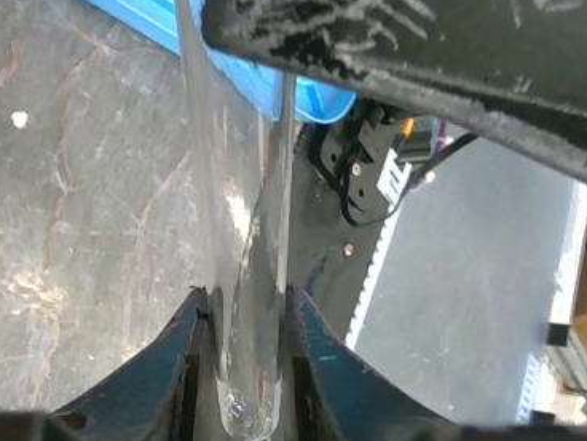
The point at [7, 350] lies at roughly 0.249 m from the camera.
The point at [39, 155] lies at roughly 0.261 m from the camera.
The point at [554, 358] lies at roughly 0.793 m from the camera.
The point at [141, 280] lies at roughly 0.304 m from the camera.
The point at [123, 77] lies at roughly 0.296 m from the camera.
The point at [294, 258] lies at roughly 0.397 m from the camera.
